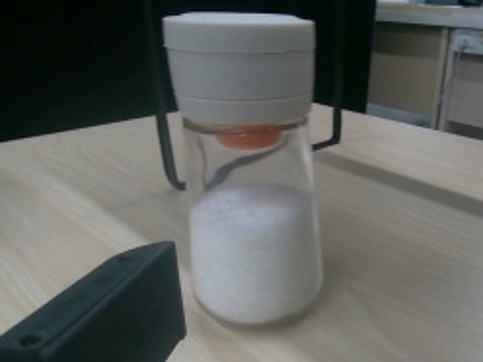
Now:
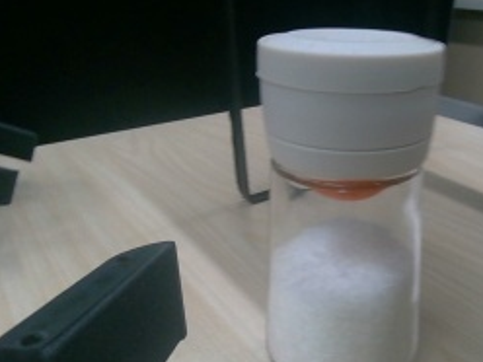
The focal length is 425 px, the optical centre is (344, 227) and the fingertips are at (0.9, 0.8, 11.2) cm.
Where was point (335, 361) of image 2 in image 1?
[249, 286]
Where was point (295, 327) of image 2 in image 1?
[212, 261]
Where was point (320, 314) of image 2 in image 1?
[232, 245]
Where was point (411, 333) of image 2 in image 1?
[316, 265]
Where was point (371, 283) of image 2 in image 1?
[273, 217]
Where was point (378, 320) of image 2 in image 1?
[282, 248]
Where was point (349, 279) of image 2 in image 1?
[255, 215]
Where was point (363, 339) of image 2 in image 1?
[270, 265]
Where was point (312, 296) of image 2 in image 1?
[224, 231]
